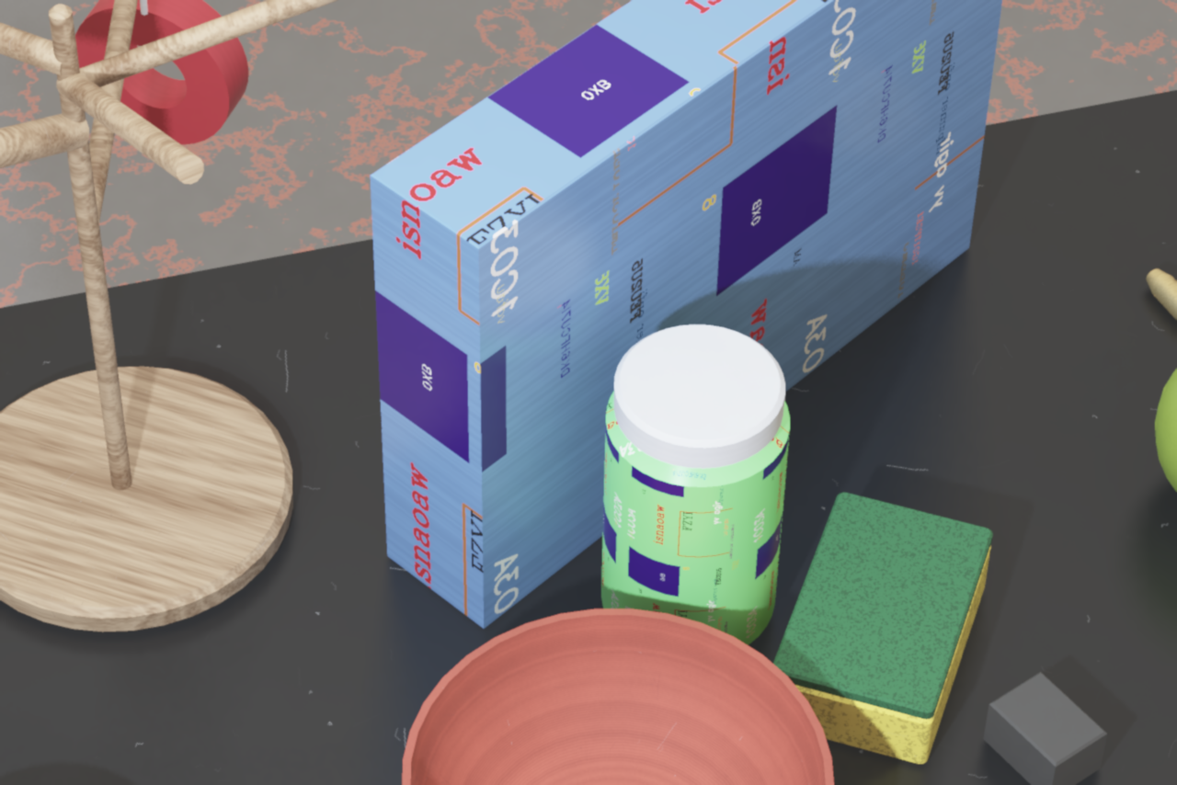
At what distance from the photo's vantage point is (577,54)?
3.962 ft

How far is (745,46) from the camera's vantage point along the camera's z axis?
1212 millimetres

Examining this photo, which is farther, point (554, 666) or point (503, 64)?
point (503, 64)

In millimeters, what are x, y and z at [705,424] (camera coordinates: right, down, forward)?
(42, 11, 1189)

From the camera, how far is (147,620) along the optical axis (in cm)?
127.6

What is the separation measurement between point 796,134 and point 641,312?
0.09 m

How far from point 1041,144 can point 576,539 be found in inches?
12.82

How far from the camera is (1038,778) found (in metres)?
1.23

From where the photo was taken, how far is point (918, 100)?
132.7cm

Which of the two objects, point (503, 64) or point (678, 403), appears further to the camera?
point (503, 64)

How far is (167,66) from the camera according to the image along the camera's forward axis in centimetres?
274.6

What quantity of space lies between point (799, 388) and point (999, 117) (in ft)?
4.53

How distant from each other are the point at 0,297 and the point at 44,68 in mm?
1422

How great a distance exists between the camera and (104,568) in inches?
50.60

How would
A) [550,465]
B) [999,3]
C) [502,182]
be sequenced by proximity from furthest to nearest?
[999,3], [550,465], [502,182]

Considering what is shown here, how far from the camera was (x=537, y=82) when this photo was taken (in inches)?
47.11

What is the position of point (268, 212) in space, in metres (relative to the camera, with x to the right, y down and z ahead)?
(-0.254, -0.143, 2.625)
